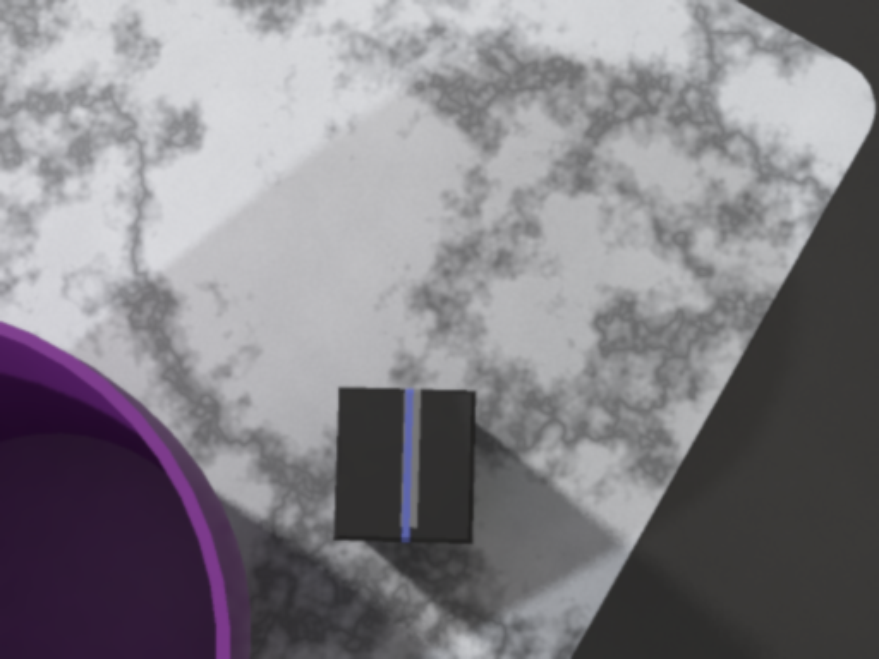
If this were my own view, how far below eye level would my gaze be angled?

83 degrees

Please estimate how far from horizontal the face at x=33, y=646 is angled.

0 degrees

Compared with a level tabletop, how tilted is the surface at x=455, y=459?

0 degrees

